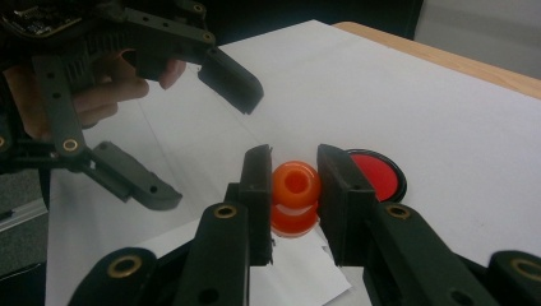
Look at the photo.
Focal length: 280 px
camera proximity the small orange stamp at (294,196) vs the spot at pixel (169,41): small orange stamp at (294,196)
foreground pick, the spot at pixel (130,79) vs the spot at pixel (454,40): spot at pixel (130,79)
the spot at pixel (212,121) distance from viewpoint (meters): 0.331
viewer distance to the spot at pixel (35,236) (meters): 1.081
the spot at pixel (322,45) camera depth (meters): 0.481
depth of the spot at pixel (480,14) (meters): 1.286
3D dist the spot at pixel (454,40) to the small orange stamp at (294,196) (meters): 1.730
